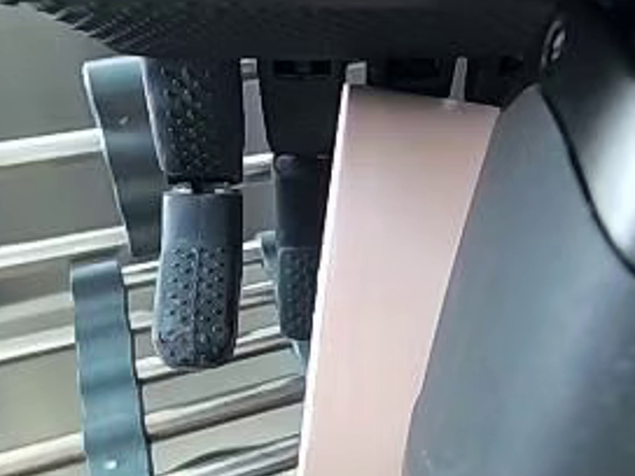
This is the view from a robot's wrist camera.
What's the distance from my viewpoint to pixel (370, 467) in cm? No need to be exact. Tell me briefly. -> Pixel (370, 467) has a depth from the camera of 9 cm.
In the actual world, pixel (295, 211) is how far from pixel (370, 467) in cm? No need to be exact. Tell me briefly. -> Straight-line distance, pixel (295, 211) to pixel (370, 467): 6 cm.
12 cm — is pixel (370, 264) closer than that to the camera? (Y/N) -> Y.
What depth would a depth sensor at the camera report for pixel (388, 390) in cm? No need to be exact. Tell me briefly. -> The distance between the lens and pixel (388, 390) is 9 cm.
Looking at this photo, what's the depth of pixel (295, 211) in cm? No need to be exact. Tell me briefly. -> In this image, the depth of pixel (295, 211) is roughly 14 cm.
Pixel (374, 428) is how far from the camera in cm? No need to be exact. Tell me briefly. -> The range from the camera to pixel (374, 428) is 9 cm.
